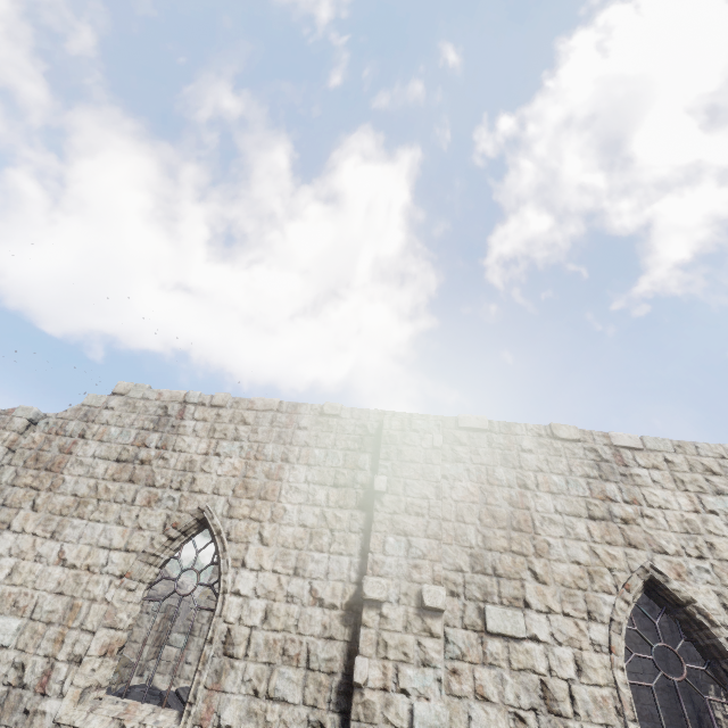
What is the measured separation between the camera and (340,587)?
639 cm

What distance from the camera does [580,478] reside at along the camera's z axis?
24.4 ft

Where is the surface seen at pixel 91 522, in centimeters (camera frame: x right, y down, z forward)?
(-551, 321, 736)

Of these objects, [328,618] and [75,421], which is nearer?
[328,618]

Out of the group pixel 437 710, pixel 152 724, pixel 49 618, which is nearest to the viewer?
pixel 437 710

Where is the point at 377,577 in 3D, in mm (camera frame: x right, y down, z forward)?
(219, 3568, 6090)

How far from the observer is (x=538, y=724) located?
5.17 metres

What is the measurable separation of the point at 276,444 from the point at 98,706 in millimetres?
4907

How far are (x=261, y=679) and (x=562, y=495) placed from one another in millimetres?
6209

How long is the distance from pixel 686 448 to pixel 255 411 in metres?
9.58

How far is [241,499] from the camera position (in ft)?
24.5

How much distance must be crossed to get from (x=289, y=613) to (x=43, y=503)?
5.79 m

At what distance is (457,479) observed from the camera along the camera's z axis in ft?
24.6

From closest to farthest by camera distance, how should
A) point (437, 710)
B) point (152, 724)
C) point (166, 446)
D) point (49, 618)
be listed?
1. point (437, 710)
2. point (152, 724)
3. point (49, 618)
4. point (166, 446)

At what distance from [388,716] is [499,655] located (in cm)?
190

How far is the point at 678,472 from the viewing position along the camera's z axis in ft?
24.3

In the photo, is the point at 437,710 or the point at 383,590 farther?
the point at 383,590

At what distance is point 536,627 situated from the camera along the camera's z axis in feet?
19.3

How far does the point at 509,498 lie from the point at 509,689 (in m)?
2.92

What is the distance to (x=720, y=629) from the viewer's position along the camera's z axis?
5.75m

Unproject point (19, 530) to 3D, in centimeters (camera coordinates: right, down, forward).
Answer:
(-689, 334, 729)

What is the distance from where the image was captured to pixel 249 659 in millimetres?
5844

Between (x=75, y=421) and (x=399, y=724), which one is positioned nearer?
(x=399, y=724)
